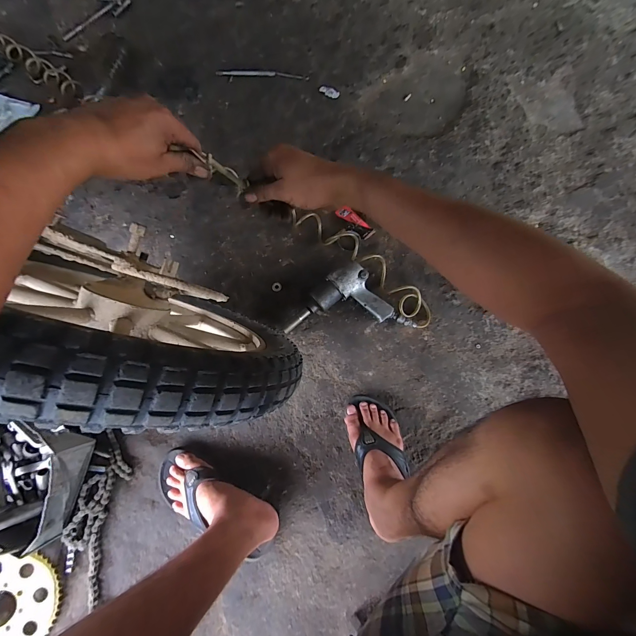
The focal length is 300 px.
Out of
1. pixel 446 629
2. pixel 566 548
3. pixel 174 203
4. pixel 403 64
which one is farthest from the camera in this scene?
pixel 403 64

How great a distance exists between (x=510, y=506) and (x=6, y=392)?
36.8 centimetres

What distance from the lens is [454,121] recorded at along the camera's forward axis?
1.03m

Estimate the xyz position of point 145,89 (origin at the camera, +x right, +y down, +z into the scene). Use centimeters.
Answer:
(-60.6, -80.2, 108.5)

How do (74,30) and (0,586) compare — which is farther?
(74,30)

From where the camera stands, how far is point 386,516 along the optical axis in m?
0.51

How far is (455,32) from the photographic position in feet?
3.90

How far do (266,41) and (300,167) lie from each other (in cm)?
119.7

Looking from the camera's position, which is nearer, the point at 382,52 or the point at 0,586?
the point at 0,586

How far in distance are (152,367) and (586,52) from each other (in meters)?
1.79

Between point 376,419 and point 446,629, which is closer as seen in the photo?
point 446,629

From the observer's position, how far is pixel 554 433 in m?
0.21

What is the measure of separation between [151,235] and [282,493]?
77.2 cm

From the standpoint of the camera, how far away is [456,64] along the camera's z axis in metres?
1.14

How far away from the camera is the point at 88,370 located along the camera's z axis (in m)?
0.23

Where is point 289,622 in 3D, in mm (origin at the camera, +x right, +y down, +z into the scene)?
(-58, 606, 598)

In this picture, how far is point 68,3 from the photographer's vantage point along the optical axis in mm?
1261

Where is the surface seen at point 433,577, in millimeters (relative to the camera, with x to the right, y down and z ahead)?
(111, 250, 289)

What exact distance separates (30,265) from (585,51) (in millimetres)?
1870

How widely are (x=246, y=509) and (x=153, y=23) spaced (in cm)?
165.3

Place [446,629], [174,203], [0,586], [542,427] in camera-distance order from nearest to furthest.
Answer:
[542,427] → [446,629] → [0,586] → [174,203]

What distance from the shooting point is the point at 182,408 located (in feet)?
0.89

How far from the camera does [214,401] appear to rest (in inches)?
11.41
